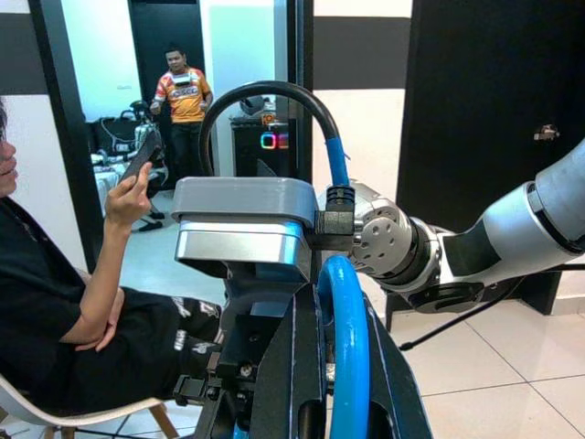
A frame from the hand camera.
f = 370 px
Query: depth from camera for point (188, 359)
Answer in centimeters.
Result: Roughly 82.8 cm from the viewpoint.
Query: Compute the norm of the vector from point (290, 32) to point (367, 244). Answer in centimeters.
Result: Close to 95.9 cm.
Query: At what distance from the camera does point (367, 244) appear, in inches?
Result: That's 10.9 in.
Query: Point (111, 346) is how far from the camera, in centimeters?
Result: That's 79.3 cm.
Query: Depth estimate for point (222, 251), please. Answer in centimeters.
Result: Its depth is about 12.0 cm.
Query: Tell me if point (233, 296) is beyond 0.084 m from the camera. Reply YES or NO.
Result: YES
